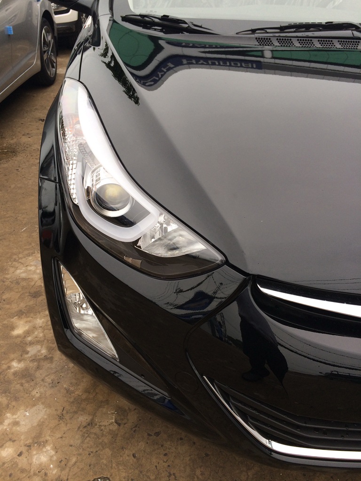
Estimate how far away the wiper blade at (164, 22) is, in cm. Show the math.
Edge pixels: (129, 14), (218, 34)
True size ≈ 34.7 cm
Size in pixels = √((218 - 129)² + (34 - 14)²) = 91 px
Focal length ≈ 420 px
Distance = focal length · true size / size in pixels = 420 · 34.7 / 91 = 160.2 cm
